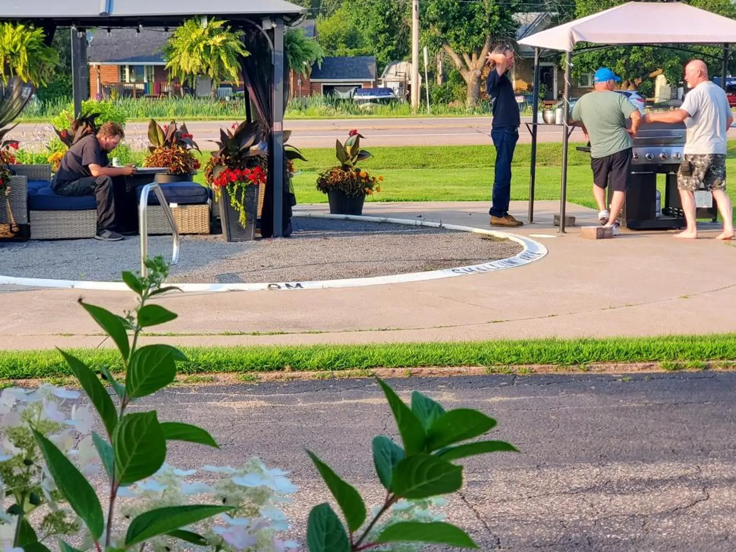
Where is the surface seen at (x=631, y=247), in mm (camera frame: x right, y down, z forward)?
(2825, -309, 12981)

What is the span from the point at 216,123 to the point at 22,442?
37.0m

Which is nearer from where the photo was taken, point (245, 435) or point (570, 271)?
point (245, 435)

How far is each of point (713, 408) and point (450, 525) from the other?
19.1ft

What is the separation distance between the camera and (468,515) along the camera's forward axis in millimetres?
5111

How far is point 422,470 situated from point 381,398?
18.8 ft

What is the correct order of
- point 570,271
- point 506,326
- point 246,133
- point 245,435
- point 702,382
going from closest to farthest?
point 245,435 → point 702,382 → point 506,326 → point 570,271 → point 246,133

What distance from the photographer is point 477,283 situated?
1063 centimetres

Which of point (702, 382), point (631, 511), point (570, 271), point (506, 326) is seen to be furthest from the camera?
point (570, 271)

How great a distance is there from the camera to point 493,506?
17.2 ft

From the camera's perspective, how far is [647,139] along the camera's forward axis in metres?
14.4

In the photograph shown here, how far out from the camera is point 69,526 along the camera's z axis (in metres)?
1.71

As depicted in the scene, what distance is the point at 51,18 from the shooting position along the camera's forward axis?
1337 centimetres

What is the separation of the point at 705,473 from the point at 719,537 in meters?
0.82

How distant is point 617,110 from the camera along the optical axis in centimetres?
1329

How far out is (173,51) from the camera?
45.4 ft

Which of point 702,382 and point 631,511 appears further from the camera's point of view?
point 702,382

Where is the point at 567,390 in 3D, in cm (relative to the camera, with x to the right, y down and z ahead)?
(119, 69, 725)

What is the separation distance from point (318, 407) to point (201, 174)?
13.9 m

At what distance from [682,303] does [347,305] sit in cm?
269

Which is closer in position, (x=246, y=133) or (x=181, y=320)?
(x=181, y=320)

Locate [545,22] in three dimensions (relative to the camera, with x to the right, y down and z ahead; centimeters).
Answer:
(847, -1215, 5808)

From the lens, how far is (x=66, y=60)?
4056cm
